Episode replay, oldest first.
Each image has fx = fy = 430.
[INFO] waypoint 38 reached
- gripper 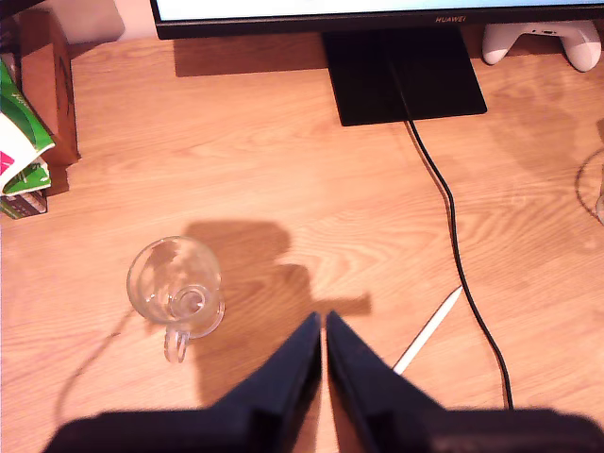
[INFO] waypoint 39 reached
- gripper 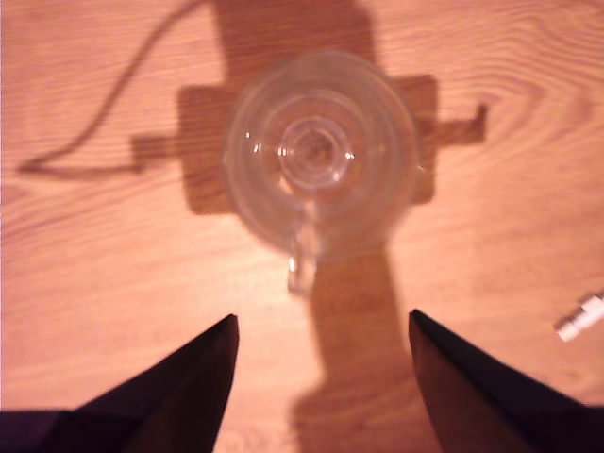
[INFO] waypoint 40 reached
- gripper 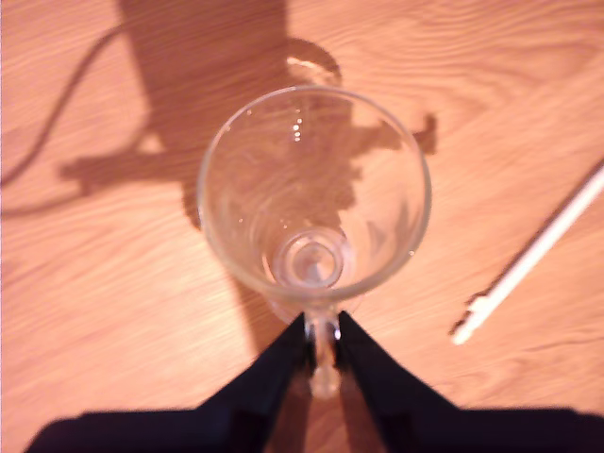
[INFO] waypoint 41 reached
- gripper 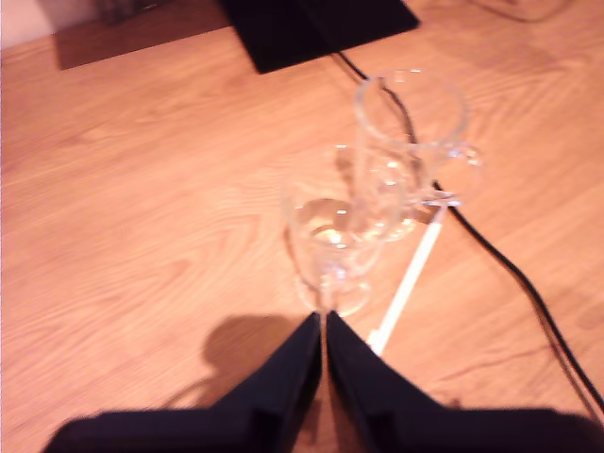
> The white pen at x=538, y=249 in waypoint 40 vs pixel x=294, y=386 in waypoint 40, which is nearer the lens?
Pixel x=294, y=386 in waypoint 40 is the nearer one.
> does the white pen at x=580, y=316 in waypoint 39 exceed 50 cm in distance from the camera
nope
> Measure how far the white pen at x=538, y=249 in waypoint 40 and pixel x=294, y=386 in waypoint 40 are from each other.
Roughly 21.2 cm in a straight line.
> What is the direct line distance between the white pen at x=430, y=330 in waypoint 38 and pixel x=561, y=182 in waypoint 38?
Approximately 24.9 cm.
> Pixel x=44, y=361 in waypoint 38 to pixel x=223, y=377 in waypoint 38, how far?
It's about 15.2 cm.
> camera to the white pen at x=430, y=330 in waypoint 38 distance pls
41.6 cm or so.
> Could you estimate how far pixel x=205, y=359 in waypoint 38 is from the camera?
Approximately 38.7 cm.
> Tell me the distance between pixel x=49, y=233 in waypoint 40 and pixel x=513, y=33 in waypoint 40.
Around 27.3 cm, point to point.
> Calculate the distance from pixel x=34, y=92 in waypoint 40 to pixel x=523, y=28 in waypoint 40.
Close to 26.0 cm.
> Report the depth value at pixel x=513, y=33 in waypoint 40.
Close to 23.7 cm.
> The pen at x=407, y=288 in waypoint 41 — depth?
Approximately 30.1 cm.
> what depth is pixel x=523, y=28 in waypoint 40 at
Close to 23.7 cm.
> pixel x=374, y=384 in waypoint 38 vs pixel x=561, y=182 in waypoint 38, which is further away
Pixel x=561, y=182 in waypoint 38 is deeper.
